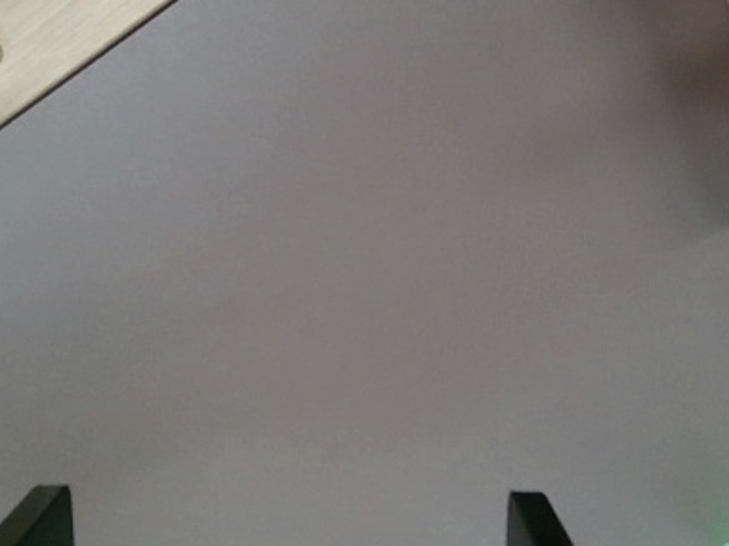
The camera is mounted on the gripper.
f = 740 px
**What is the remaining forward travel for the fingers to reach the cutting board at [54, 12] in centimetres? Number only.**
35.9

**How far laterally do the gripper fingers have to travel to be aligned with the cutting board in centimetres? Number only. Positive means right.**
-18.3

